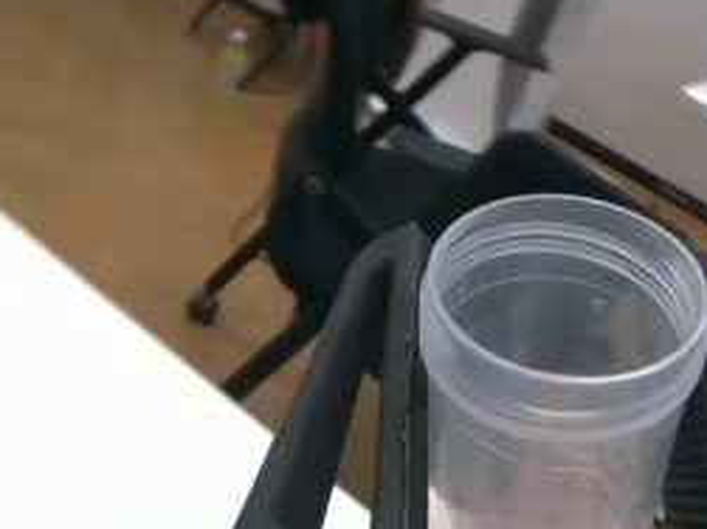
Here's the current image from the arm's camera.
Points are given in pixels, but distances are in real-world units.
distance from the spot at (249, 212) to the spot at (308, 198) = 109 cm
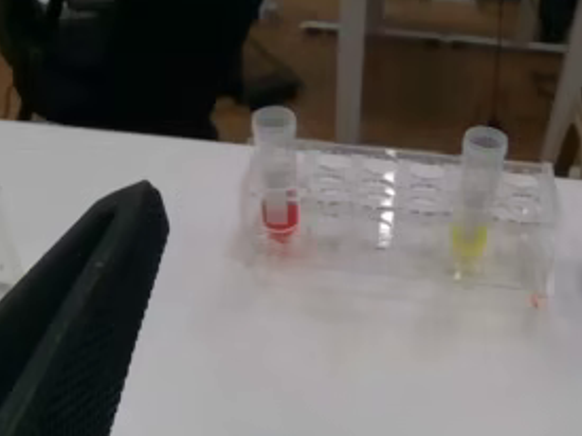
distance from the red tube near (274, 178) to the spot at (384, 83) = 197 cm
